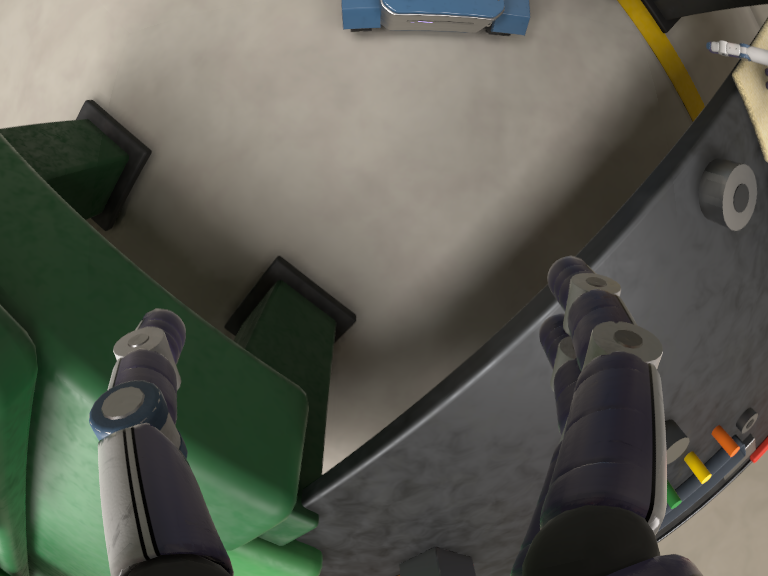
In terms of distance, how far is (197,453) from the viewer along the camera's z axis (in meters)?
0.47

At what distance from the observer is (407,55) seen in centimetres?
102.0

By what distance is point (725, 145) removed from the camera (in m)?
0.38

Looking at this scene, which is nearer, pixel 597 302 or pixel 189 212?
pixel 597 302

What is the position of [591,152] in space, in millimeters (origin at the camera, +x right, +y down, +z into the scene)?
(754, -493, 1168)

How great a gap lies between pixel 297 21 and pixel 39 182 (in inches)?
34.07

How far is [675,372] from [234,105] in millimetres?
1360

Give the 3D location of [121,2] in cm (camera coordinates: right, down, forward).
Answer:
(-92.9, -101.0, 82.6)

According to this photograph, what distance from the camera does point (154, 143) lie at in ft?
3.49

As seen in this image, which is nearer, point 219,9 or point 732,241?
point 732,241

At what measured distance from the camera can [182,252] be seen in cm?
123.3

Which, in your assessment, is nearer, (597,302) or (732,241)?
(597,302)

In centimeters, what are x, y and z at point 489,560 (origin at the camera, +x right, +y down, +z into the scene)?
(27.3, 70.5, 77.2)

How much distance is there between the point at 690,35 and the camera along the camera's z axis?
949 mm

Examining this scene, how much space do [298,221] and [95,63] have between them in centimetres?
101.2

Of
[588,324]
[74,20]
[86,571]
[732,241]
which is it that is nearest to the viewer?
[588,324]

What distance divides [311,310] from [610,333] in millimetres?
1212

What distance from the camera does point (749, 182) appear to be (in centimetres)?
34.8

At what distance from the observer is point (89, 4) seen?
79.9cm

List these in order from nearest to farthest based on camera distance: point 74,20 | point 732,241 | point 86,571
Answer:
point 732,241
point 86,571
point 74,20

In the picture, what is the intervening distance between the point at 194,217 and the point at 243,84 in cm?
48.3

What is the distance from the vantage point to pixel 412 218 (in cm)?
124.1

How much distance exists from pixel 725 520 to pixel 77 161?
17.704 ft
